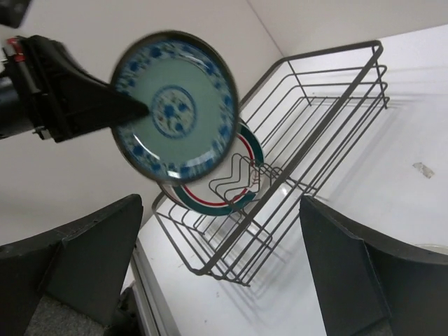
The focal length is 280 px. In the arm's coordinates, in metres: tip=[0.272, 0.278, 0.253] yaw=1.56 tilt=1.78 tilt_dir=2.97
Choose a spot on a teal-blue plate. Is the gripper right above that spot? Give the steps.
Teal-blue plate: at (171, 71)
Spot straight below the gripper: below the picture
Gap right in the picture ~ -0.029 m
Gap up in the picture ~ 0.168 m
Picture right, in the arm's axes = (cos(yaw), sin(yaw)) = (cos(1.56), sin(1.56)) = (0.011, 1.000)
Picture up, in the arm's axes = (-sin(yaw), cos(yaw)) = (-1.000, 0.011)
Move = gap right * picture right + gap up * picture up = -0.029 * (0.011, 1.000) + 0.168 * (-1.000, 0.011) = (-0.168, -0.027) m
New position = tip + move = (0.272, 0.278) + (-0.168, -0.027) = (0.104, 0.251) m
Distance to move = sqrt((-0.168)**2 + (-0.027)**2) = 0.170 m
Lined up (within 0.02 m)? 0.170 >= 0.02, so no
